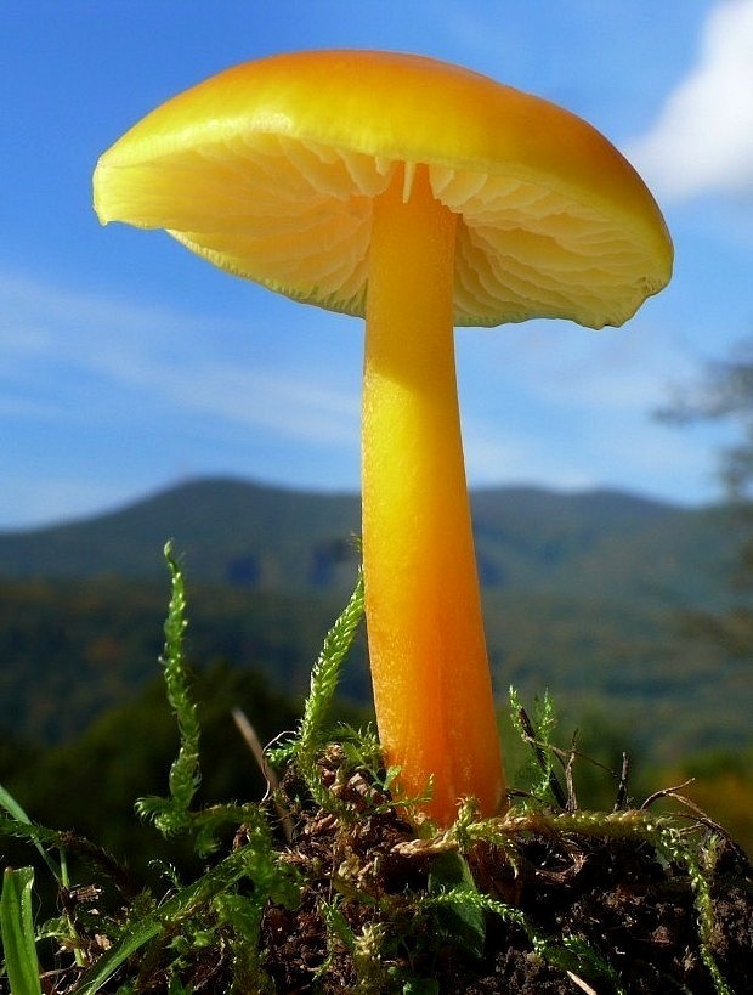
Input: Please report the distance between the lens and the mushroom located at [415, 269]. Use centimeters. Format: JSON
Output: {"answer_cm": 13.3}
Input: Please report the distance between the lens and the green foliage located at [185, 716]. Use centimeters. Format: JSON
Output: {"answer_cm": 12.0}
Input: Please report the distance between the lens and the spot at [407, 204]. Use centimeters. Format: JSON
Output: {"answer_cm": 13.3}
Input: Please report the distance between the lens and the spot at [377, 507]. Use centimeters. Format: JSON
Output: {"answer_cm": 13.3}
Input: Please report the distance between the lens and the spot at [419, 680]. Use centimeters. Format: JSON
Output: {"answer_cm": 13.1}
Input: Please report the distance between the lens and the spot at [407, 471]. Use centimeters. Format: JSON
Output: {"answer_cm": 13.2}
